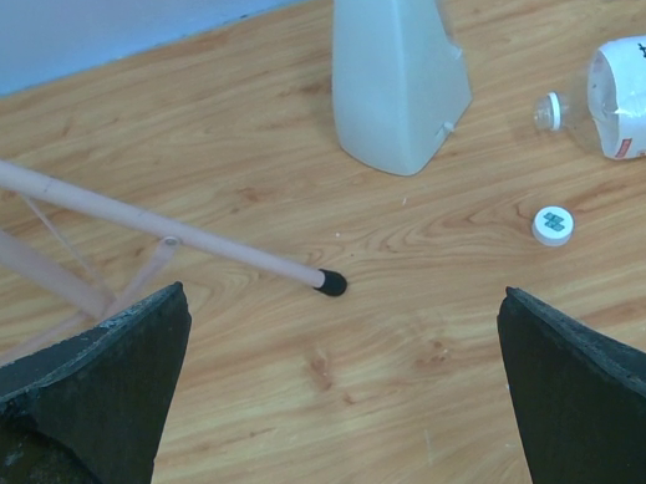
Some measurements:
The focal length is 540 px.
Please tell me the depth of the white tapered block seen at x=396, y=50 as seen from the camera.
a) 37.4 centimetres
b) 25.4 centimetres

a

Range to point x=84, y=365?
a) 9.1 centimetres
b) 16.6 centimetres

a

How far away from the viewer does point x=466, y=417 sit?
a) 67.0 centimetres
b) 20.9 centimetres
c) 37.4 centimetres
d) 120.0 centimetres

c

How far does the camera sit from point x=508, y=123?
a) 204.2 centimetres
b) 98.4 centimetres
c) 47.4 centimetres
d) 22.9 centimetres

c

